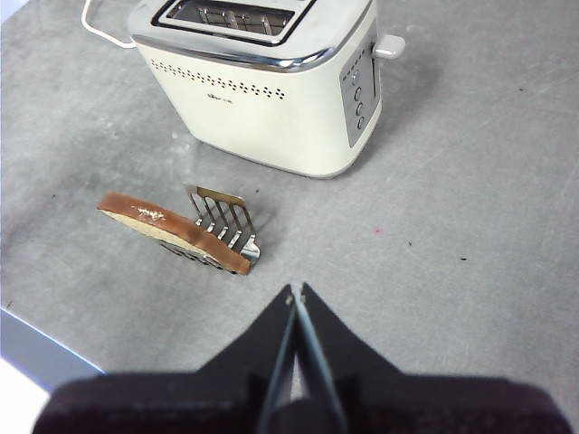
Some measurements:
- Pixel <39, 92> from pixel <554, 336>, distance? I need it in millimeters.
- 828mm
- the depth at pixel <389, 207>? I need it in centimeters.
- 45.7cm
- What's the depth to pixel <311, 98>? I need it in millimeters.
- 370mm
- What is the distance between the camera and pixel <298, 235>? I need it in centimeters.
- 46.2cm
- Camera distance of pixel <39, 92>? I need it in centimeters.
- 71.5cm
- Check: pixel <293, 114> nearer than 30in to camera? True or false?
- True
